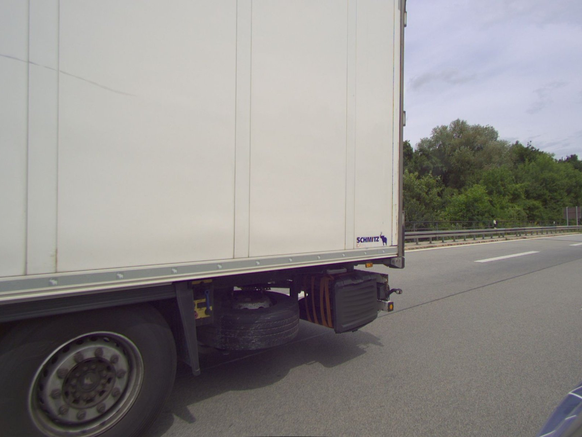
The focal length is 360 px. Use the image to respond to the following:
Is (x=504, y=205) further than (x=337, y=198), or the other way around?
(x=504, y=205)

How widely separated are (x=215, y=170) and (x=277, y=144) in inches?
24.3

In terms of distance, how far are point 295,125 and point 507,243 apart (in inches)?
790

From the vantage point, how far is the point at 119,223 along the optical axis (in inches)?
82.8

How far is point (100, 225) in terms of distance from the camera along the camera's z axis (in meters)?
2.04

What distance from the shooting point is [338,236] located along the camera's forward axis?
10.9 feet

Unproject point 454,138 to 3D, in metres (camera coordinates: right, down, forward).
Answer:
(28.22, -13.24, 62.28)

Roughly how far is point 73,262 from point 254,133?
1471 mm

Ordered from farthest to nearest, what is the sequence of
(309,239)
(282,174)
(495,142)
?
1. (495,142)
2. (309,239)
3. (282,174)

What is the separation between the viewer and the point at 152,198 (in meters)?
2.22

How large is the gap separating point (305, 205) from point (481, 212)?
139 ft

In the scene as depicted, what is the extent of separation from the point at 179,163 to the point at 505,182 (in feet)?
154

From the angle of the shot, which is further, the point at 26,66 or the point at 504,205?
the point at 504,205

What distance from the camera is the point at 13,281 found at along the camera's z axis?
5.69 feet

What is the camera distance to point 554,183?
46035mm

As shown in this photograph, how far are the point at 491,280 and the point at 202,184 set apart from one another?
7.92 m

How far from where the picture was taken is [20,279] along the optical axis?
1.88 meters

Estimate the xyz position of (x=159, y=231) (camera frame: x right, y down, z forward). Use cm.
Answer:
(-82, 8, 224)

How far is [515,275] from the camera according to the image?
883cm

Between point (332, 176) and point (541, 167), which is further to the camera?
point (541, 167)

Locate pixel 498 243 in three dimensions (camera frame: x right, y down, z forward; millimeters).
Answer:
(11206, 1296, 19553)

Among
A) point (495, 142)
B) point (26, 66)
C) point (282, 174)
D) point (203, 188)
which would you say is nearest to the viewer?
point (26, 66)

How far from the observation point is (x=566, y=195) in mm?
46391
